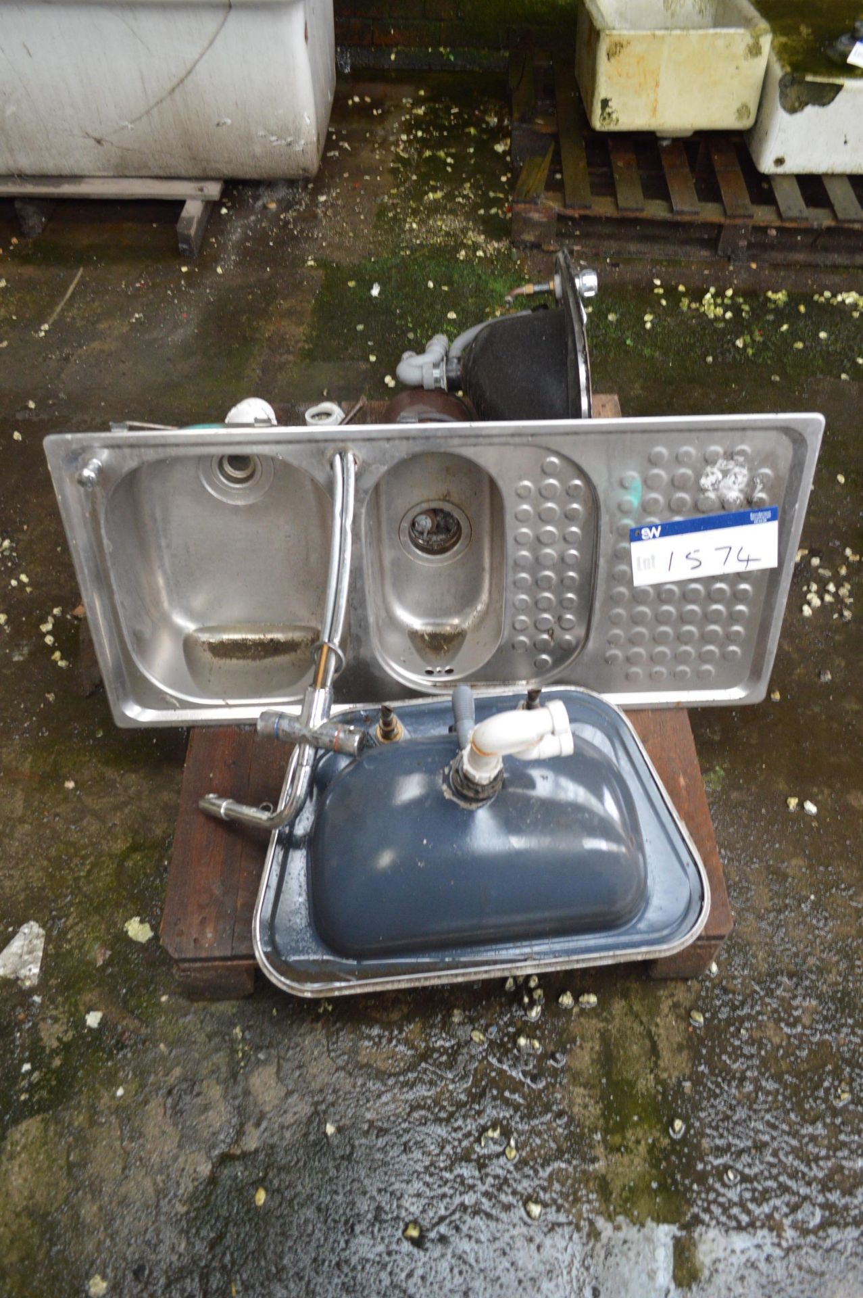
The estimated distance from pixel (153, 584) to the white plastic fitting at (517, 740) is 0.67 meters.
The stainless steel double sink at (420, 561) is at a depth of 1.67 meters.
The distance from the camera to the blue sink basin at (476, 862) is 1.35 meters.
In this photo, of the white plastic fitting at (517, 740) and pixel (540, 527), the one closer to the camera is the white plastic fitting at (517, 740).
The camera is separated from the wooden pallet at (260, 779) by 1.64 meters.
The distance between the camera and pixel (51, 1061) comes out to 1.65 meters.
From the viewpoint of this photo, pixel (153, 584) is 1.65 meters away.
